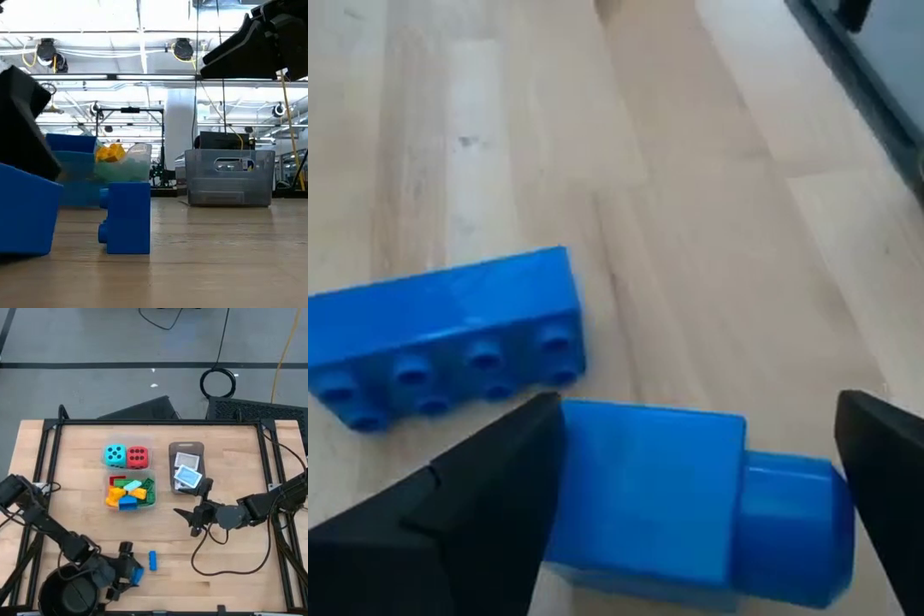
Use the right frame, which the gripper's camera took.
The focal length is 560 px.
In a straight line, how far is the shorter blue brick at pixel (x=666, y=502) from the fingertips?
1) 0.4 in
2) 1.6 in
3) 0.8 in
3
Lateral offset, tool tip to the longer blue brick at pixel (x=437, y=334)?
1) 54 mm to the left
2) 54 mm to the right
1
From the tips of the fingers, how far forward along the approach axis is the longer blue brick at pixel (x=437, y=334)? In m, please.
0.012 m
